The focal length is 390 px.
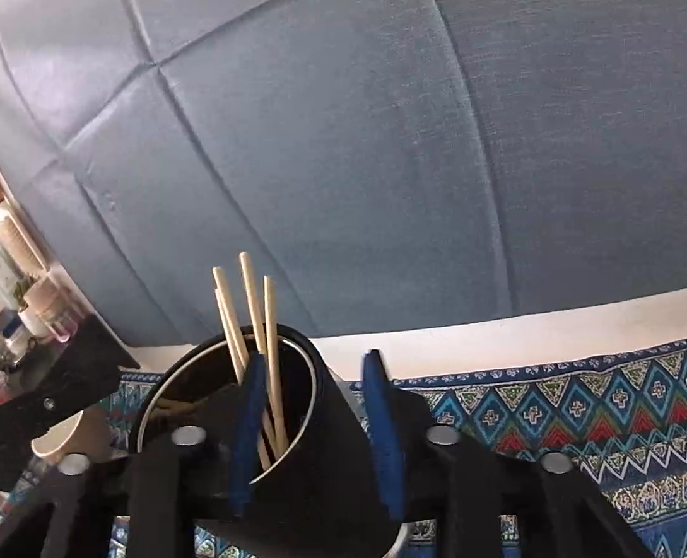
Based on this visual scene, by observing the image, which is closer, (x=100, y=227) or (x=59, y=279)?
(x=100, y=227)

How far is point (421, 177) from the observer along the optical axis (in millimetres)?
264

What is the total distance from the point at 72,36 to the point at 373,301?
0.377 metres

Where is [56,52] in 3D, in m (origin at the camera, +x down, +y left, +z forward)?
(-0.216, 0.268, 0.245)

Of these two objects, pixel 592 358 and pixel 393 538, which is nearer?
pixel 393 538

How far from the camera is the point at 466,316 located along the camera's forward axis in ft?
1.125

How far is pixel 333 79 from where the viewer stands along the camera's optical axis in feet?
0.757

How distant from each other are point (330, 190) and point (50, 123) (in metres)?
0.316

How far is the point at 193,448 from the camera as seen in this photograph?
0.072m

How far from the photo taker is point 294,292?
0.372m

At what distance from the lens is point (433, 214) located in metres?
0.281

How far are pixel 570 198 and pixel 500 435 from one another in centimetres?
18.1

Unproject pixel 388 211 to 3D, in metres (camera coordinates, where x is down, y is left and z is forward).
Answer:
(-0.051, -0.034, 0.289)

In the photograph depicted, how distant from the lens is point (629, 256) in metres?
0.254

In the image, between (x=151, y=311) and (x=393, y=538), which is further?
(x=151, y=311)

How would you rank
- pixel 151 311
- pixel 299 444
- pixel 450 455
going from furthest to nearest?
1. pixel 151 311
2. pixel 299 444
3. pixel 450 455

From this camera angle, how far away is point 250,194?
12.10 inches

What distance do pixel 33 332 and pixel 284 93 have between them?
59.5 cm

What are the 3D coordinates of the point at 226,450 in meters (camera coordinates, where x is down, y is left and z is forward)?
(0.037, 0.024, 0.075)

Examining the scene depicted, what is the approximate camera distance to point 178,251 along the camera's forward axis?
14.79 inches

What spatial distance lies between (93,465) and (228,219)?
0.946ft

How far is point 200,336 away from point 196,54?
0.344 meters

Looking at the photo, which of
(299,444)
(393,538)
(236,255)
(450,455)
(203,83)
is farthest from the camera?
(236,255)
